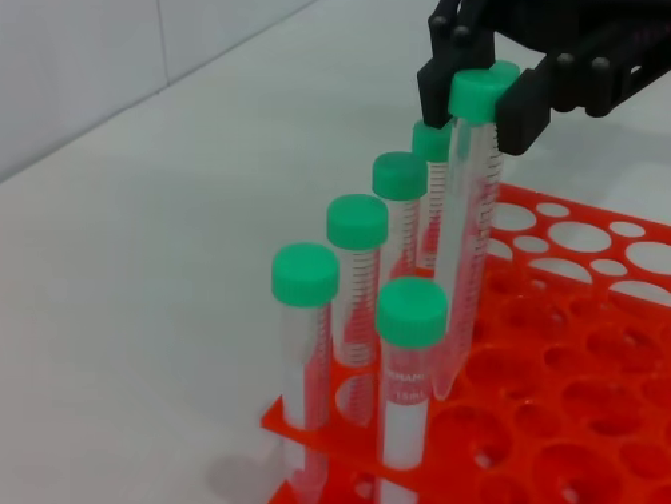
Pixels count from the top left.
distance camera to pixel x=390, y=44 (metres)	0.724
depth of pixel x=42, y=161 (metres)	0.534
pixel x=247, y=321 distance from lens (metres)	0.400
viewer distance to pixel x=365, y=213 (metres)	0.268
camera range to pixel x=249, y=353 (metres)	0.380
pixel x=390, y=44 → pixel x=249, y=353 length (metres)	0.424
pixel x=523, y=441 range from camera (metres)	0.267
